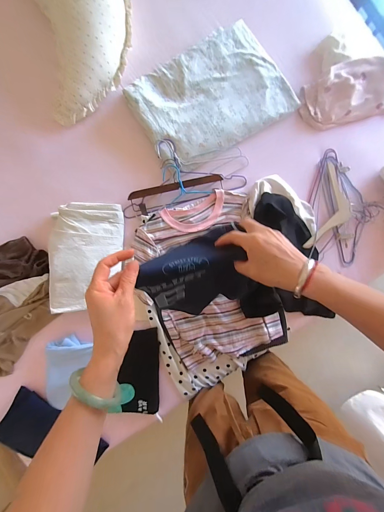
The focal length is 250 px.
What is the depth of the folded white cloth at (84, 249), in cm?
74.8
